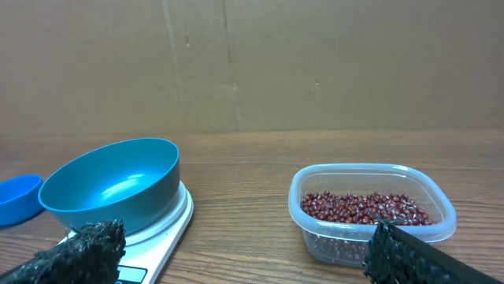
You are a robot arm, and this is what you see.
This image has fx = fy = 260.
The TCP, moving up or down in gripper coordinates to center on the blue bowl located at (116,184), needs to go 6.1in down.
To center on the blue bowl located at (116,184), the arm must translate left.
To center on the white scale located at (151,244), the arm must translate left.
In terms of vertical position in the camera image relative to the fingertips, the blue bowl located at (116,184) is further up.
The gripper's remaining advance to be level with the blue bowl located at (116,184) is 10.1in.
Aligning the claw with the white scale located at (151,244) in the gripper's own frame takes 4.8in to the left and 6.8in down.
